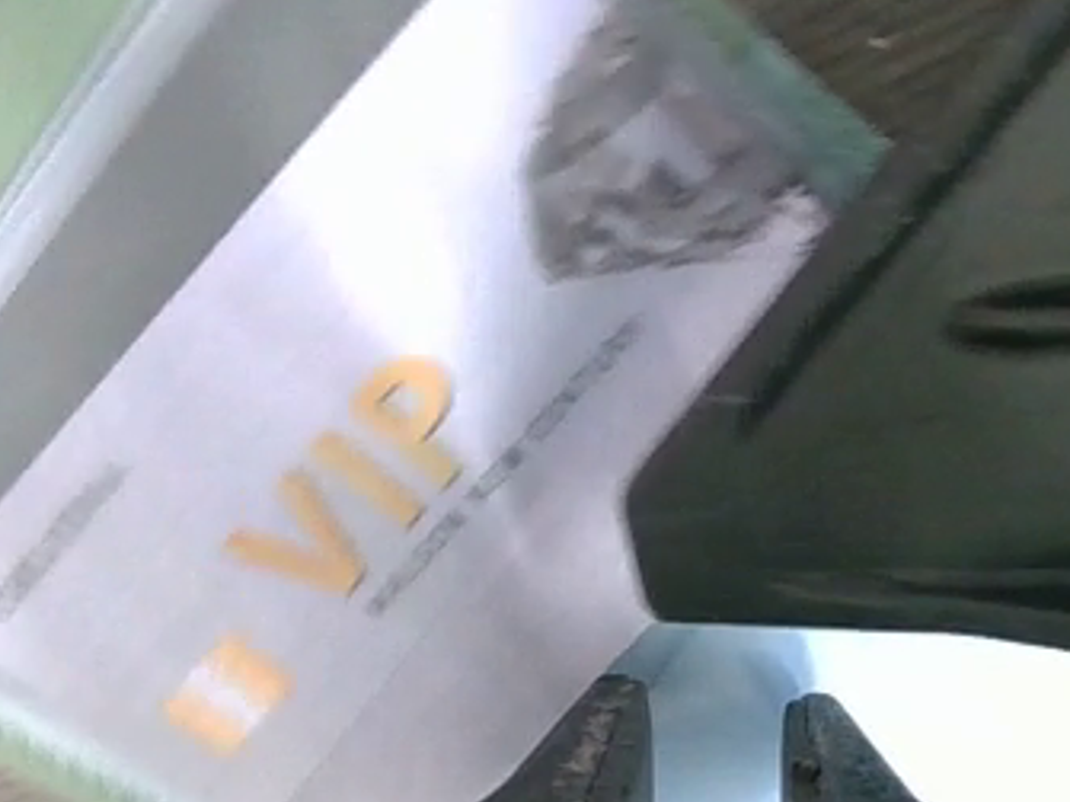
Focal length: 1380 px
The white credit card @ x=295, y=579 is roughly 6 centimetres across.
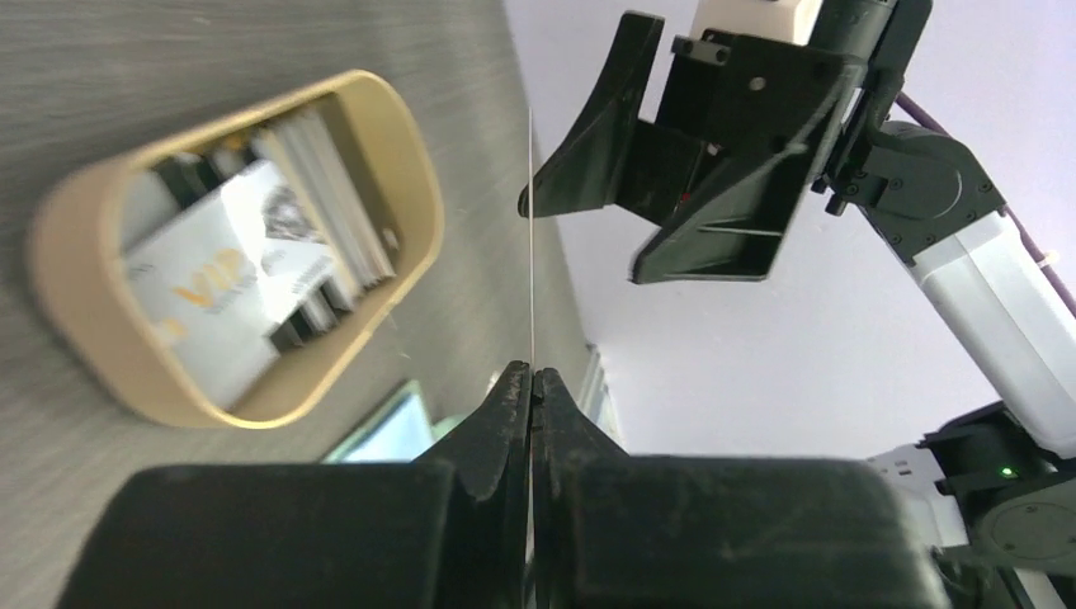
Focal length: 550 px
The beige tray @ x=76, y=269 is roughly 10 centimetres across.
